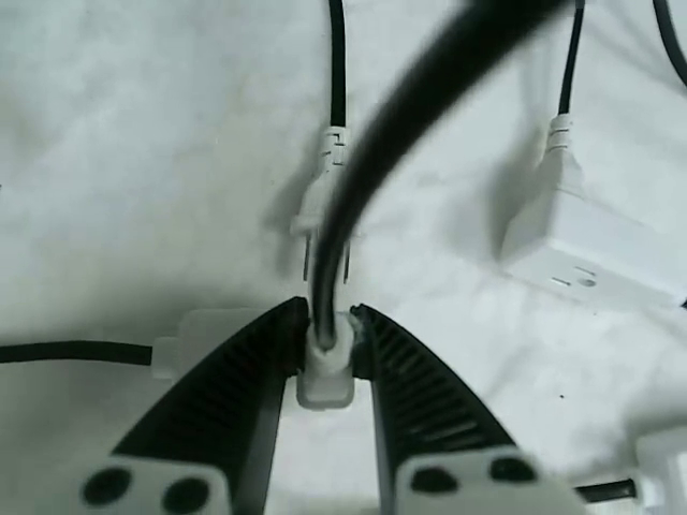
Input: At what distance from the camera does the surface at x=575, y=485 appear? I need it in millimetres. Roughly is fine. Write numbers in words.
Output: one hundred fifty-four millimetres
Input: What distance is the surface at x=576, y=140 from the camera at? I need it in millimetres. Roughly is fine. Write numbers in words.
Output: one hundred seventy-one millimetres
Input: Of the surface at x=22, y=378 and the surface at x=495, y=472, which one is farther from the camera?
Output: the surface at x=22, y=378
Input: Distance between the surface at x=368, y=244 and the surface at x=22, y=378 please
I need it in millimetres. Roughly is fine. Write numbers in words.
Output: one hundred six millimetres
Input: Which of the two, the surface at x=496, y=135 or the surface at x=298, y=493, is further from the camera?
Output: the surface at x=496, y=135
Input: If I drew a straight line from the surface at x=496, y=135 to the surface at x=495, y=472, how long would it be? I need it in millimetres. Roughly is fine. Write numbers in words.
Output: one hundred twenty millimetres
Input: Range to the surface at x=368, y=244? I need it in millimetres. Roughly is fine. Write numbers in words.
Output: one hundred fifty-four millimetres
